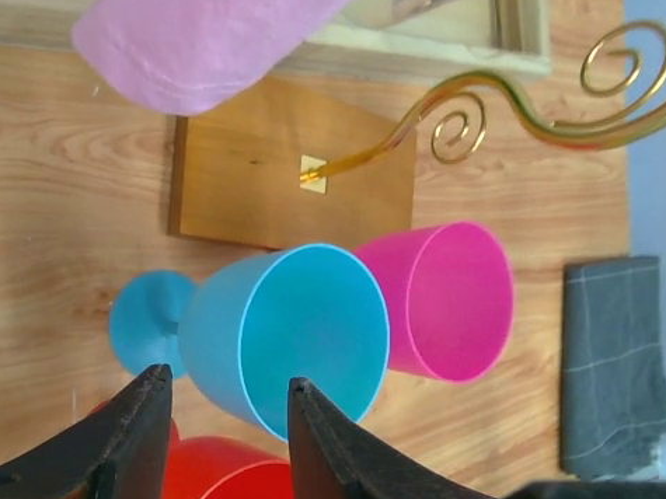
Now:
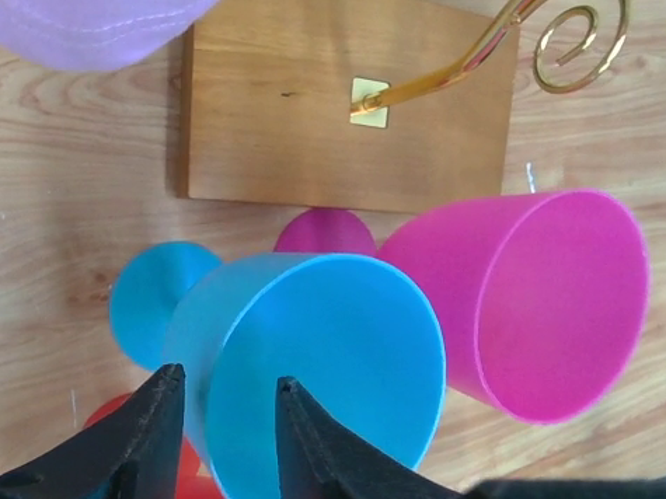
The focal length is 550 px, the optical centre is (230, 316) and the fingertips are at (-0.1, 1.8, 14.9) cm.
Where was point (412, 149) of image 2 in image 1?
[345, 211]
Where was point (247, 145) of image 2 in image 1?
[224, 196]
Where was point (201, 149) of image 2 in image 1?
[190, 196]
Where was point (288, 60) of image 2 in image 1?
[255, 138]
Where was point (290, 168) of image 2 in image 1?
[256, 217]
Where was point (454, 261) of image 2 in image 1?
[386, 273]
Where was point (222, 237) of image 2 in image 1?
[200, 269]
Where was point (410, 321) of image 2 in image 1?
[366, 303]
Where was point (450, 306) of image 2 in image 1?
[388, 302]
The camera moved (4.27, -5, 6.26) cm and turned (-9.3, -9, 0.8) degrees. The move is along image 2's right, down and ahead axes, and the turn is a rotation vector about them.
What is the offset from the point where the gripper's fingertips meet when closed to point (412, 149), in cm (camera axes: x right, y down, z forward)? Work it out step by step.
In image 1: (345, 211)
Lens distortion: small
Without the rotation = (345, 211) rotated by (9.3, 9, -0.8) degrees = (445, 104)
Shift in y = 104 − 149 = -45 px
Pixels from centre = 104 − 316 = -212 px
Depth = (focal length × move down − pixels from centre × move ahead) / shift = (550 × (-5) − (-212) × 6.26) / (-45) = (-2750 − (-1327.12)) / (-45) = -1422.88 / (-45) = 31.6 cm
Right of the camera ≈ 10.6 cm
Down from the camera ≈ -9.7 cm
Offset = (right, down, depth) − fingertips = (10.6, -9.7, 31.6) − (-0.1, 1.8, 14.9) = (10.7, -11.5, 16.7) cm
Between the fingers? no
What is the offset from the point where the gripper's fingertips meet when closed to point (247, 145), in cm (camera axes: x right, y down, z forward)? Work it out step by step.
In image 1: (224, 196)
Lens distortion: small
Without the rotation = (224, 196) rotated by (9.3, 9, -0.8) degrees = (311, 96)
Shift in x = 311 − 247 = 64 px
Pixels from centre = 311 − 230 = 81 px
Depth = (focal length × move right − pixels from centre × move ahead) / shift = (550 × 4.27 − 81 × 6.26) / 64 = (2348.5 − 507.06) / 64 = 1841.44 / 64 = 28.8 cm
Right of the camera = (x − centre x) × depth / focal length = (247 − 230) × 28.8 / 550 = 0.9 cm
Down from the camera = (y − centre y) × depth / focal length = (145 − 316) × 28.8 / 550 = -9.0 cm
Offset = (right, down, depth) − fingertips = (0.9, -9.0, 28.8) − (-0.1, 1.8, 14.9) = (1.0, -10.8, 13.9) cm
Between the fingers? no
